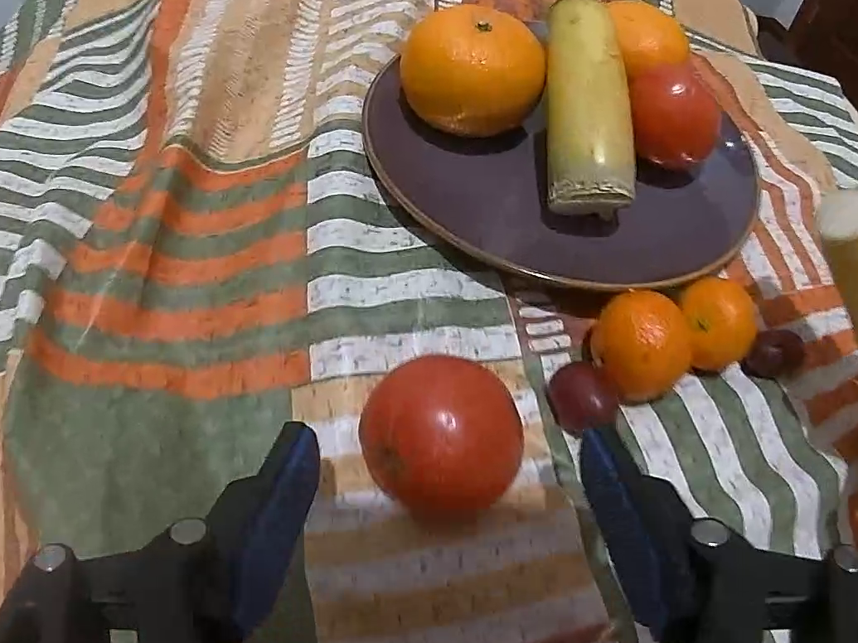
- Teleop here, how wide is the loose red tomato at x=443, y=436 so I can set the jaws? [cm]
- roughly 4.5 cm
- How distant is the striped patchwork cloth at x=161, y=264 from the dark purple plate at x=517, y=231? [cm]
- roughly 14.2 cm
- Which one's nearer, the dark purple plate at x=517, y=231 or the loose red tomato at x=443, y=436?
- the loose red tomato
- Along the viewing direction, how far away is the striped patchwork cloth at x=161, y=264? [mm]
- roughly 178 mm
